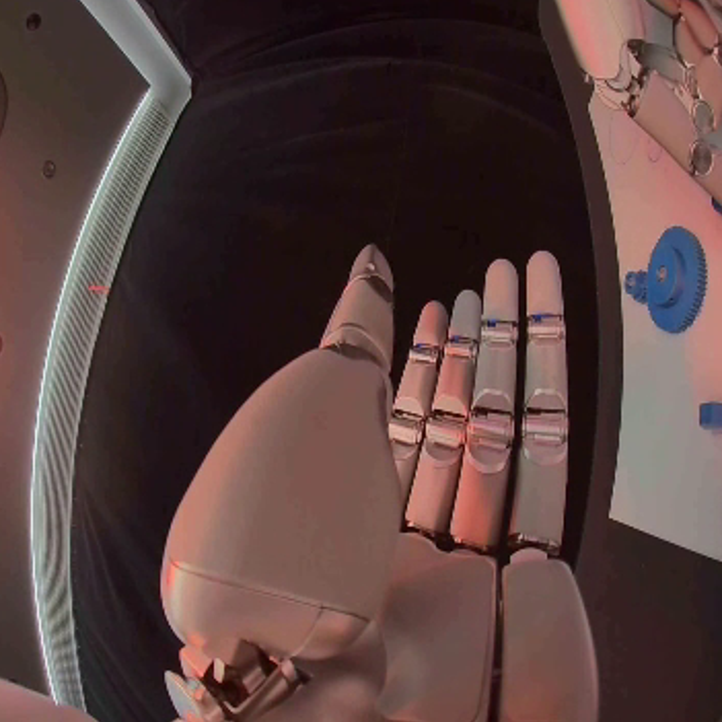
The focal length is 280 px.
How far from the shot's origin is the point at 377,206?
579mm

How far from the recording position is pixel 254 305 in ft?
2.01

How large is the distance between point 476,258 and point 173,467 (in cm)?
78.2

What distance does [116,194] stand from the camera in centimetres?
80.4

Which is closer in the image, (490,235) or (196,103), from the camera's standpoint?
(490,235)

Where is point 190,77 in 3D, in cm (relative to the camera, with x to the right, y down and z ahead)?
(-85.4, -117.1, 98.8)

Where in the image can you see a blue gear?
(673, 268)

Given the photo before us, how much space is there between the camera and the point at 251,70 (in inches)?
35.47

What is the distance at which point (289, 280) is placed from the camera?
23.56 inches

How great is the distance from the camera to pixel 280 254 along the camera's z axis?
2.040ft

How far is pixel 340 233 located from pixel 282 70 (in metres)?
0.75

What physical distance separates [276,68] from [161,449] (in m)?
1.15

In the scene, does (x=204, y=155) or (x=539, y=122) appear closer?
(x=539, y=122)

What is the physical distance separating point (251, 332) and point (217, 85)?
1135 mm

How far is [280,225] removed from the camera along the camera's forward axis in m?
0.64

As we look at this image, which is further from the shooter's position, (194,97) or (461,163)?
(194,97)

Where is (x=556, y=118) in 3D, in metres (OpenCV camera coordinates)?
(0.575, -0.564, 0.589)

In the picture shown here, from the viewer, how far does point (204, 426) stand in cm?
58.1
